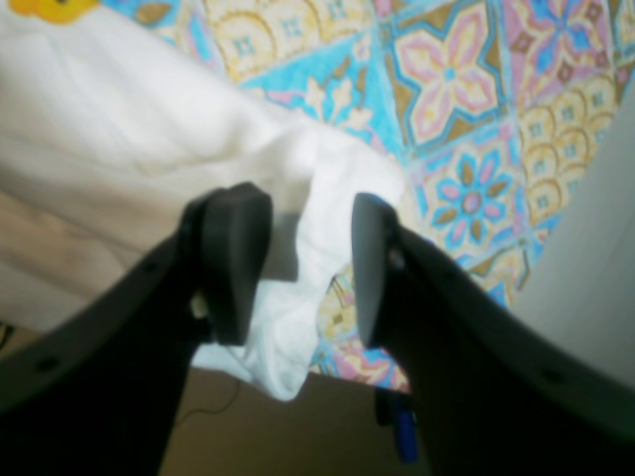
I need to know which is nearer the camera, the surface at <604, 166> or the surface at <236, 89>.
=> surface at <236, 89>
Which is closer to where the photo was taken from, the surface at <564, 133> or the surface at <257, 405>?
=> surface at <564, 133>
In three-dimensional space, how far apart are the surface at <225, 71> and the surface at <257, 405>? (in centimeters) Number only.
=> 108.8
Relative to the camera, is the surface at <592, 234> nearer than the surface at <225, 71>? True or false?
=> False.
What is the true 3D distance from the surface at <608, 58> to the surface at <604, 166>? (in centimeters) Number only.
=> 8.1
